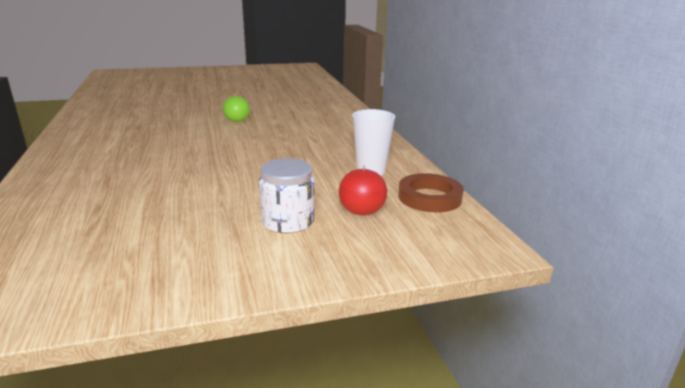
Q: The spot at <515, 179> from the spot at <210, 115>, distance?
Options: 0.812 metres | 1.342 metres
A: 0.812 metres
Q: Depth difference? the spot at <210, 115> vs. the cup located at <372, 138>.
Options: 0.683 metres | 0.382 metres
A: 0.382 metres
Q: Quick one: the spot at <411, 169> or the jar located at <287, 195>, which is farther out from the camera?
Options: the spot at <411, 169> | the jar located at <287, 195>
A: the spot at <411, 169>
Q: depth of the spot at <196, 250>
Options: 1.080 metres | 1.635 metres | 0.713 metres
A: 0.713 metres
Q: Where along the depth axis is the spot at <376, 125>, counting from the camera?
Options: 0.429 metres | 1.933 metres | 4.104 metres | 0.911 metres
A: 0.911 metres
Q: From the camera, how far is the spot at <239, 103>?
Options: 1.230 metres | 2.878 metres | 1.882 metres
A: 1.230 metres
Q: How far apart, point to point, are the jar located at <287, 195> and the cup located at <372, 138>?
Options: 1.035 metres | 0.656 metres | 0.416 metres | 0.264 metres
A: 0.264 metres
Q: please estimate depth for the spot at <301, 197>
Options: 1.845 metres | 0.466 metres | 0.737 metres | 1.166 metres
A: 0.737 metres
